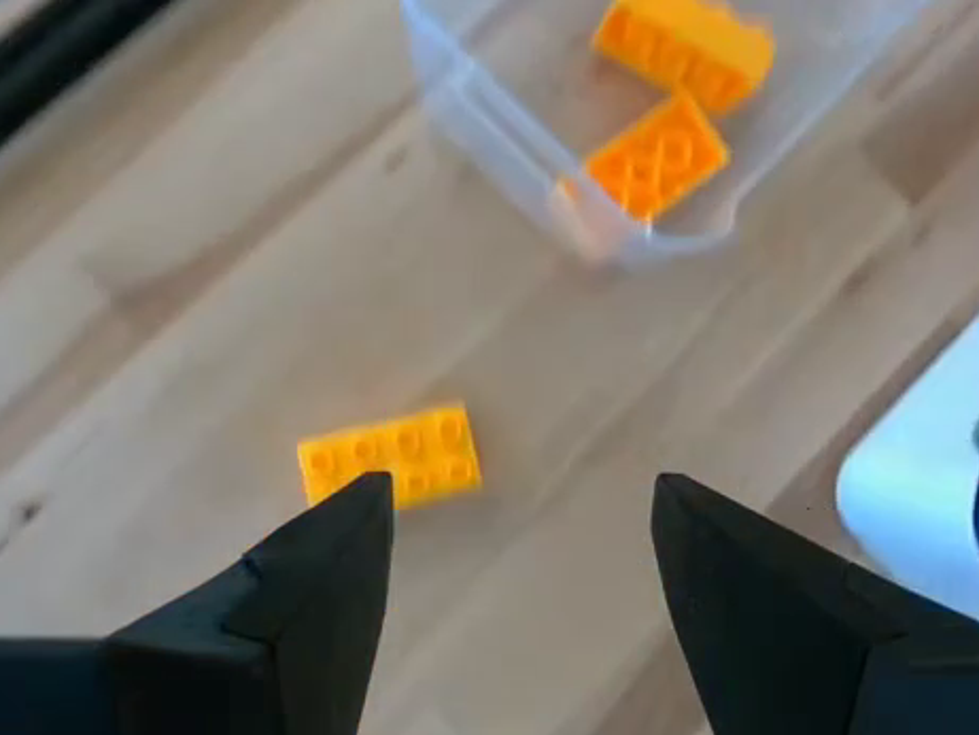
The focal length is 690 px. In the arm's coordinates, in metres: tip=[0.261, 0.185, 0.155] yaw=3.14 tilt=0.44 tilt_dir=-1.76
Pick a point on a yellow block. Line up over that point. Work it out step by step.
Yellow block: pixel (417, 447)
Where the gripper would land: (468, 474)
Offset right in the image ≈ -0.019 m
Offset up in the image ≈ 0.011 m
Image right, in the arm's axes = (cos(yaw), sin(yaw)) = (cos(3.14), sin(3.14)) = (-1.000, 0.002)
Image up, in the arm's axes = (-sin(yaw), cos(yaw)) = (-0.002, -1.000)
Move = offset right × image right + offset up × image up = -0.019 × (-1.000, 0.002) + 0.011 × (-0.002, -1.000) = (0.019, -0.011) m
Target = tip + move = (0.261, 0.185) + (0.019, -0.011) = (0.280, 0.174) m
Distance to move = √(0.019² + (-0.011)²) = 0.022 m
Lined up to begin with (within 0.02 m)? 0.022 ≥ 0.02, so no
